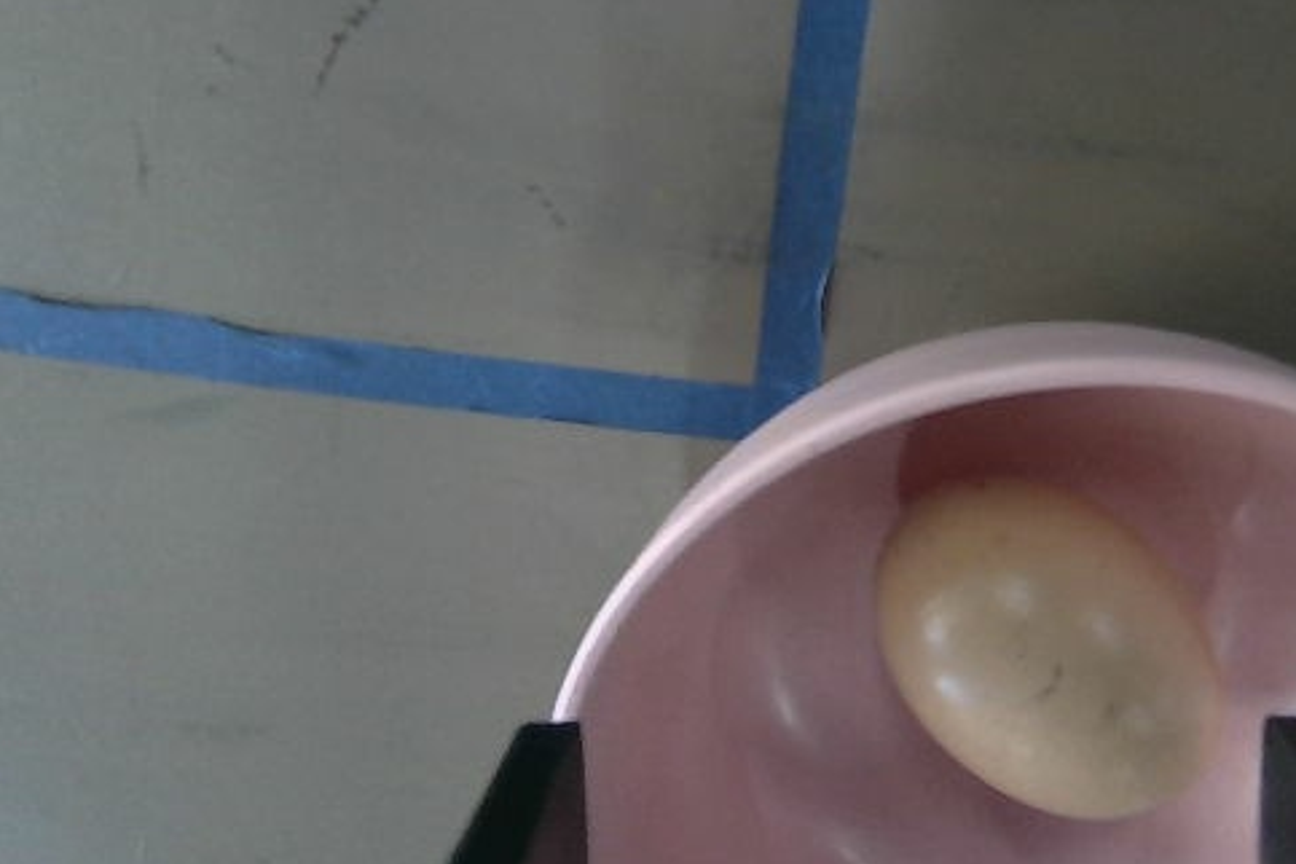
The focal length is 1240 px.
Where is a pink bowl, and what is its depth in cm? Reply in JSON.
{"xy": [779, 814], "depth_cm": 19.2}
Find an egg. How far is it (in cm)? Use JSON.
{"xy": [1042, 645], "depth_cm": 18.7}
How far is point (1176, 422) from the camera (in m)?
0.176
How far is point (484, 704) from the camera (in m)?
0.218
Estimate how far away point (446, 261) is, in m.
0.189
